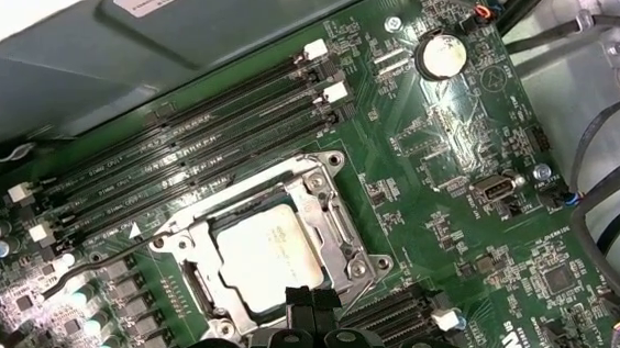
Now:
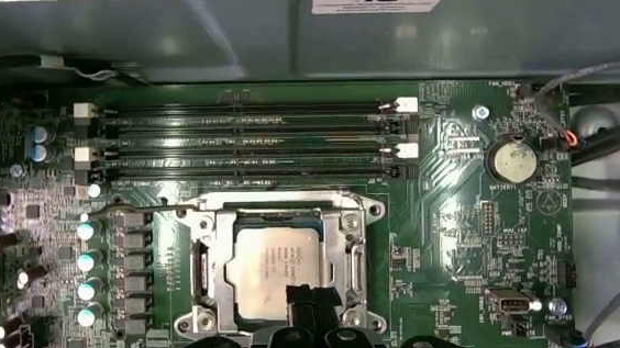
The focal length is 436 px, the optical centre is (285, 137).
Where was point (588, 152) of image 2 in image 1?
[513, 14]
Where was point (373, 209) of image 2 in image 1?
[332, 159]
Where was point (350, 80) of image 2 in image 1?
[256, 50]
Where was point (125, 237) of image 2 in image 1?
[117, 288]
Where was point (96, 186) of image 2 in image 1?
[67, 254]
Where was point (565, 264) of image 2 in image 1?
[532, 130]
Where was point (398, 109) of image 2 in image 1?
[310, 57]
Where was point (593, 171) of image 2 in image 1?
[526, 30]
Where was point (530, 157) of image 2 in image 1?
[456, 45]
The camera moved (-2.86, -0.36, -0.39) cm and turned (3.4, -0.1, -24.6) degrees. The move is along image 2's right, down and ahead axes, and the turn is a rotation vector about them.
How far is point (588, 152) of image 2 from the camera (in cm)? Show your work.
Same point in image 1: (513, 14)
Lens distortion: small
Corrected for the turn = (513, 14) rotated by (-3.4, 0.1, 24.6) degrees = (537, 145)
Shift in x = 537 - 588 = -51 px
Pixels from centre = 537 - 285 = 252 px
Depth = (focal length * move right - pixels from centre * move ahead) / shift = (436 * (-2.86) - 252 * (-0.39)) / (-51) = (-1246.96 - (-98.28)) / (-51) = -1148.68 / (-51) = 22.5 cm
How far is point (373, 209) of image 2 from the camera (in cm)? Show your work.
Same point in image 1: (332, 159)
Lens distortion: small
Corrected for the turn = (332, 159) rotated by (-3.4, 0.1, 24.6) degrees = (314, 202)
Shift in x = 314 - 373 = -59 px
Pixels from centre = 314 - 285 = 29 px
Depth = (focal length * move right - pixels from centre * move ahead) / shift = (436 * (-2.86) - 29 * (-0.39)) / (-59) = (-1246.96 - (-11.31)) / (-59) = -1235.65 / (-59) = 20.9 cm
